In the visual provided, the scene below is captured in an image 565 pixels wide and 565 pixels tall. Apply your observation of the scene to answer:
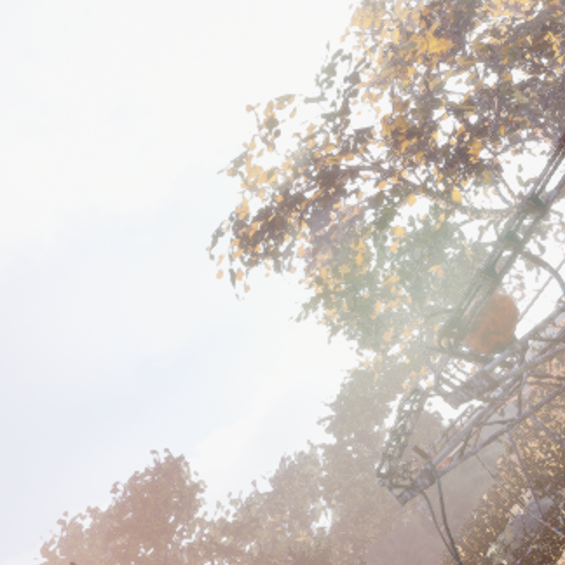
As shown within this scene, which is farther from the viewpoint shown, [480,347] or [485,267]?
[480,347]

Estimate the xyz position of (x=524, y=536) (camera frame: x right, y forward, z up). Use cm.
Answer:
(1198, 2932, -1208)

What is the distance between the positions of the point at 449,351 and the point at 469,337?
73 cm

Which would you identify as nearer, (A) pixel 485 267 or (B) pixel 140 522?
(A) pixel 485 267

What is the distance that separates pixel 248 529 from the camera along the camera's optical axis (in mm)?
55202

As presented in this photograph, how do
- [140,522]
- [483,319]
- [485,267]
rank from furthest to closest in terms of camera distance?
[140,522] → [483,319] → [485,267]

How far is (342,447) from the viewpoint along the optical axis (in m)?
62.8

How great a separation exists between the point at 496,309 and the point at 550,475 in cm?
3107

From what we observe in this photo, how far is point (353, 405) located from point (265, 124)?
125 ft

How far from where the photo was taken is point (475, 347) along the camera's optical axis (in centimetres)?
492

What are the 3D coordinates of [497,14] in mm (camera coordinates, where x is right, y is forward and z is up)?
(27008, 64477, 33607)

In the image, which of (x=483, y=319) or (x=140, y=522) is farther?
(x=140, y=522)

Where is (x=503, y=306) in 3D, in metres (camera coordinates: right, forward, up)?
(1.86, 4.71, -0.15)

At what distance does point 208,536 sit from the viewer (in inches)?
2614

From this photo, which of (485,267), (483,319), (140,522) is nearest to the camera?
(485,267)

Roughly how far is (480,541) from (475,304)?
31670 millimetres

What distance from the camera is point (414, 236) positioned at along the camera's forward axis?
66.2 metres

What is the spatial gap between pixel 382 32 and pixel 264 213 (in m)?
24.5

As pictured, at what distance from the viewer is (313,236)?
112ft

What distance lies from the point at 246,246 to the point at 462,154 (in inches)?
570

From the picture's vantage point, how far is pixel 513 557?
28.5 metres

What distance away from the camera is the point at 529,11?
64878mm

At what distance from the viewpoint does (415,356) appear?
58.9 m
